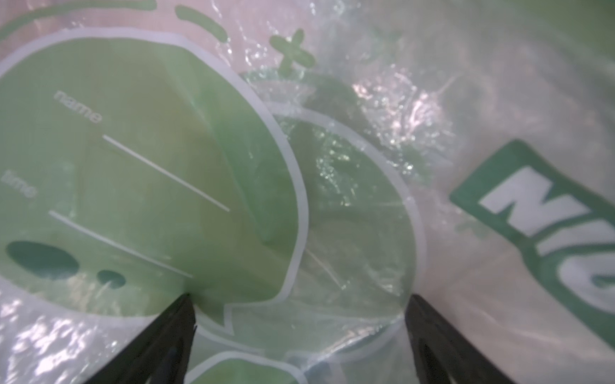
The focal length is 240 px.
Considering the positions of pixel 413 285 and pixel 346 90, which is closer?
pixel 346 90

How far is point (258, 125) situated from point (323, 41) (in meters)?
0.035

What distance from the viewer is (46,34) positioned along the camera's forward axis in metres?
0.073

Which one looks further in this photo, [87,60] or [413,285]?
[413,285]

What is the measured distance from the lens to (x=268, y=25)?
0.250 ft

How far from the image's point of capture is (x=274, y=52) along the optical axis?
7.8 centimetres

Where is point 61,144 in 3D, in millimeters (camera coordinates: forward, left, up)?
(79, 84, 15)

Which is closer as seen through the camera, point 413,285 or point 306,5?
point 306,5

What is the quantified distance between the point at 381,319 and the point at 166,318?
85mm

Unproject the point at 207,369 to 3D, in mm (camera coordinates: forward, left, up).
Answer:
(108, 44, -73)

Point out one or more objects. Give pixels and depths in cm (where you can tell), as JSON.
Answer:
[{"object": "zip-top bag", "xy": [376, 149], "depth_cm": 9.0}, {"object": "green banner", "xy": [566, 231]}]

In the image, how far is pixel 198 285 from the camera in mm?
106

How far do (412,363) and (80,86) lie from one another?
15.6 cm

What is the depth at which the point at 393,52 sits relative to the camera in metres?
0.077

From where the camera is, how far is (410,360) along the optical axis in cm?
10.3

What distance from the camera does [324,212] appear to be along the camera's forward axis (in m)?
0.100

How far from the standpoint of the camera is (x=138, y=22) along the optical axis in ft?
0.242

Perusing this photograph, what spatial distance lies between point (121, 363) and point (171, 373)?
25 mm
